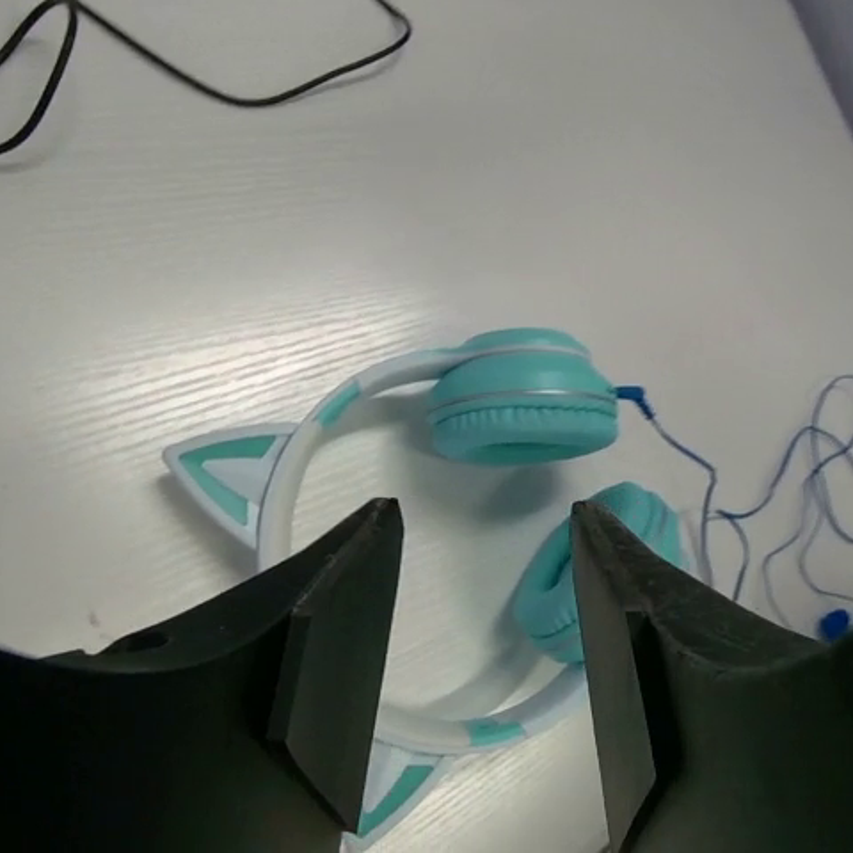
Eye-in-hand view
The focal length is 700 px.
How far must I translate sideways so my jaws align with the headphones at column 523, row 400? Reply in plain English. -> 1.2 centimetres to the right to line up with the headphones at column 523, row 400.
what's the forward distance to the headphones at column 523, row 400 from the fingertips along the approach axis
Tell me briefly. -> The headphones at column 523, row 400 are 11.3 centimetres ahead.
